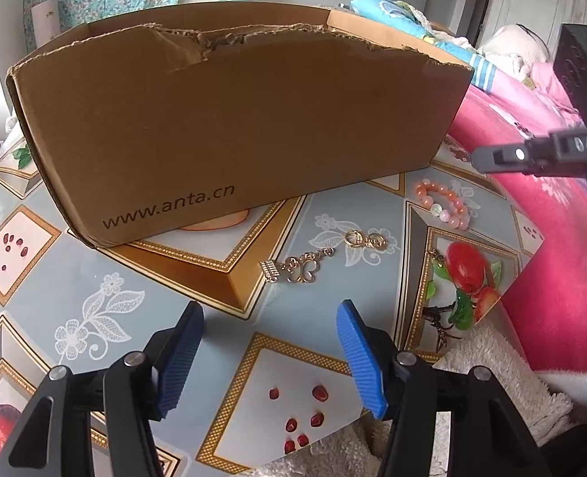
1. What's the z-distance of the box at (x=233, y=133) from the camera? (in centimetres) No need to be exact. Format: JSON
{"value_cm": 12}
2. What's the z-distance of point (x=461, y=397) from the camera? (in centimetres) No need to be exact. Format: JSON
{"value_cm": 6}
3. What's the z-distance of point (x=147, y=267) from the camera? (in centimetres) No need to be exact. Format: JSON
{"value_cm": 13}
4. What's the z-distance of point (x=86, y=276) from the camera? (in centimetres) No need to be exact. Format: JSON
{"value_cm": 12}
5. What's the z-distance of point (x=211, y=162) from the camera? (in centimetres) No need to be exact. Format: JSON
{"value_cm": 13}
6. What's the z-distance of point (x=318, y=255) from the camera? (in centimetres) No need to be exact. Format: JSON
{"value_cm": 16}
